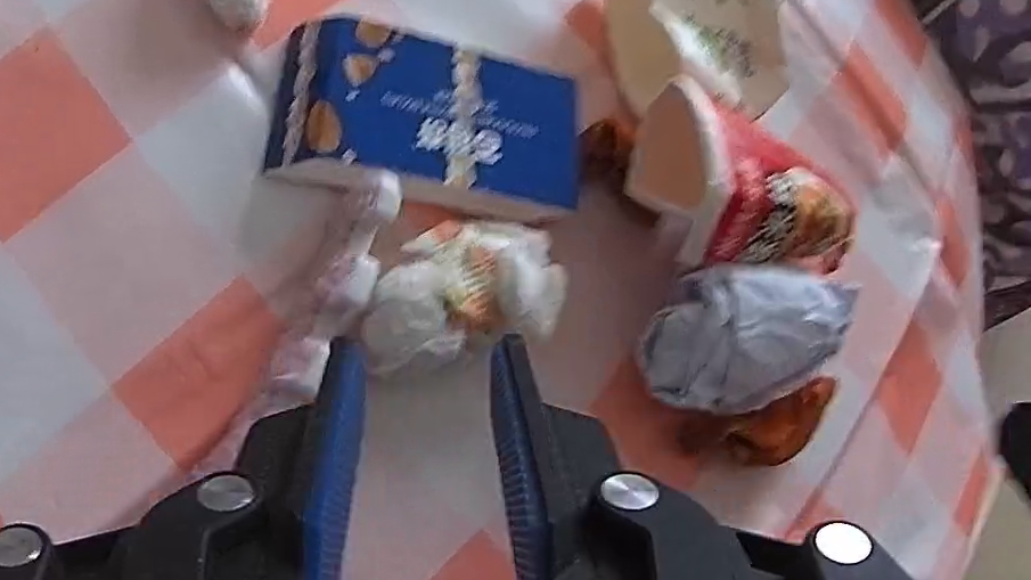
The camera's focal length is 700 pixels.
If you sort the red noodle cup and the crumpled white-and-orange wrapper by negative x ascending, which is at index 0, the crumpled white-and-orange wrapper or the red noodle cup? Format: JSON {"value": "the red noodle cup"}
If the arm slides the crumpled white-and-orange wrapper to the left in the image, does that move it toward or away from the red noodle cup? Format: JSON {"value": "away from"}
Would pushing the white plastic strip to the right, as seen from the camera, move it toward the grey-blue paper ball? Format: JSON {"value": "yes"}
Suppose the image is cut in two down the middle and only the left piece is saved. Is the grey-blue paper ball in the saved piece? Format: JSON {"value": "no"}
